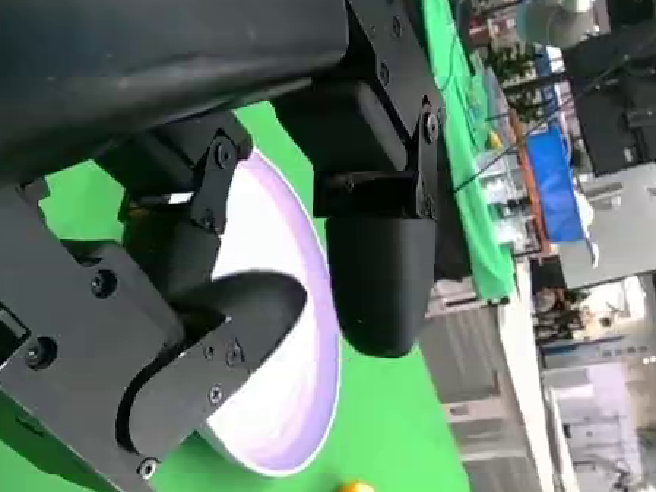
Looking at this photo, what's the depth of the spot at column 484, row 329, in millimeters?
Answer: 1350 millimeters
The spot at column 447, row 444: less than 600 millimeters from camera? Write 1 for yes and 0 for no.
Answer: 0
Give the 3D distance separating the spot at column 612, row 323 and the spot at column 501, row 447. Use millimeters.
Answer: 4164 millimeters
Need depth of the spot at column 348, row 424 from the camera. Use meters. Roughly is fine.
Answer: 0.47 meters
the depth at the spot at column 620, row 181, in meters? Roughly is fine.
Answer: 1.68 meters
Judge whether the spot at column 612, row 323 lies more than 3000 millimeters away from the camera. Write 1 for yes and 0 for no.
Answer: 1
